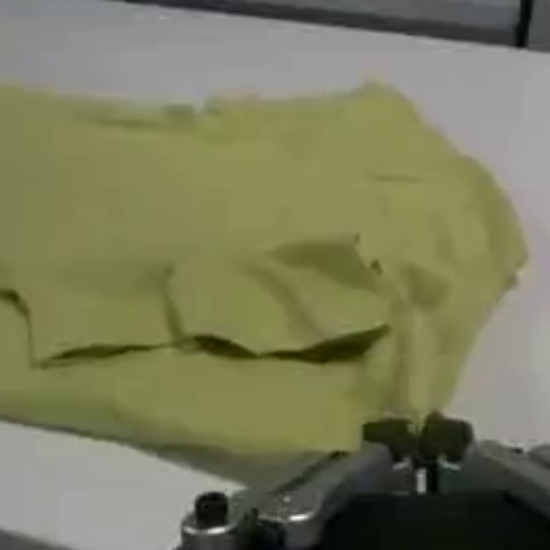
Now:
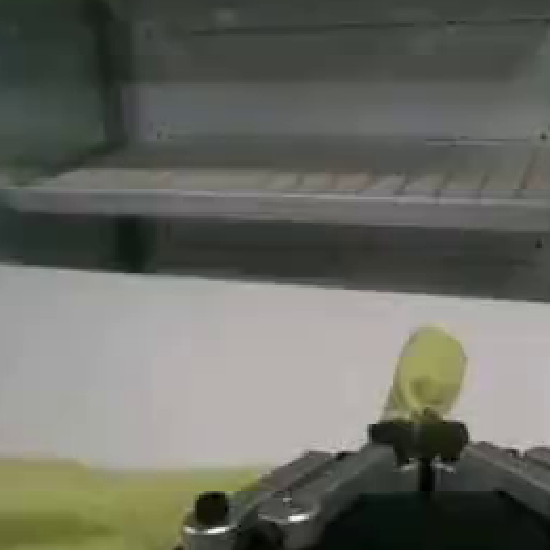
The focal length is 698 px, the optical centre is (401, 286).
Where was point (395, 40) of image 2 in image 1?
out of view
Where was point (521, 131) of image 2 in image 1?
out of view
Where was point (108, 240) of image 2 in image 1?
hidden
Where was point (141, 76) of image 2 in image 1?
out of view
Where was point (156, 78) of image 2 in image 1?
out of view
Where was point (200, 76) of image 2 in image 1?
out of view
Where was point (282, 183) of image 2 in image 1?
out of view
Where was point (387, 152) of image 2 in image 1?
out of view
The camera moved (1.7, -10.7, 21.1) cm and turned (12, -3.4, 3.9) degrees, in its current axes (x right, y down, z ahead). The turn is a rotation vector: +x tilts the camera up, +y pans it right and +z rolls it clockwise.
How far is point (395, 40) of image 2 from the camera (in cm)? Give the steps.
Same point in image 1: out of view, so can't triangulate
Depth by eye ~ 125.1 cm
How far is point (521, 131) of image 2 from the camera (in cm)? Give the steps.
Same point in image 1: out of view, so can't triangulate
Depth by eye ~ 125.1 cm
